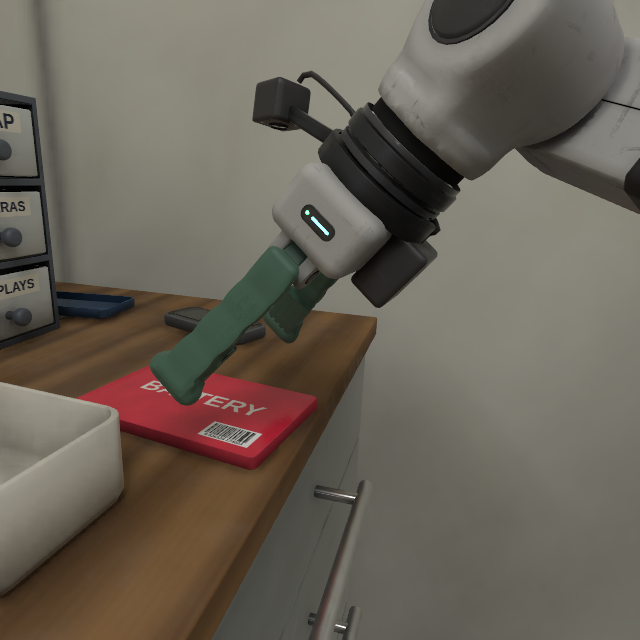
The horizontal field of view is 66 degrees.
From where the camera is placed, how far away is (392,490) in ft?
2.429

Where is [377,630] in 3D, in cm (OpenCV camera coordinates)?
(9.5, 51.6, 81.5)

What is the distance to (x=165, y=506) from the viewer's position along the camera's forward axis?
0.768 ft

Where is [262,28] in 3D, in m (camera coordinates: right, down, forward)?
(-0.073, -0.368, 0.619)

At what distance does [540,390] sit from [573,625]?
0.372 m

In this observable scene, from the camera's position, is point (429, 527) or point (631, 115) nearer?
point (631, 115)

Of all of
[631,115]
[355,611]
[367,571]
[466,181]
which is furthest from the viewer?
[367,571]

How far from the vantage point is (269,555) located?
290mm

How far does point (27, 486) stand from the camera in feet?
0.594

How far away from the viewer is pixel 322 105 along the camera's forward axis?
62.4 centimetres

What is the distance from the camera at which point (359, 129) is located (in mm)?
217

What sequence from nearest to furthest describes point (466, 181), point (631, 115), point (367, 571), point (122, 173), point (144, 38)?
point (631, 115) < point (466, 181) < point (144, 38) < point (122, 173) < point (367, 571)

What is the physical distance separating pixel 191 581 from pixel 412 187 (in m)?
0.185

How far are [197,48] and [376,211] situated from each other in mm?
562

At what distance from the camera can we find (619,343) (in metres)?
0.605

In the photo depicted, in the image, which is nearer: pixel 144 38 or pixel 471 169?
pixel 471 169

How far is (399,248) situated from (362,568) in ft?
2.322

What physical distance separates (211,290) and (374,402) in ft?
0.958

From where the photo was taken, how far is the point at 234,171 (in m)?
0.677

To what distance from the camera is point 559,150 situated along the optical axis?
0.722 ft

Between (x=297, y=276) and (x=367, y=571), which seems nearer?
(x=297, y=276)

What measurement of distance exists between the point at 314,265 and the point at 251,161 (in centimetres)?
48.8

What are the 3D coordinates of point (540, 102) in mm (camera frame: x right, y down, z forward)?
(89, -88, 198)
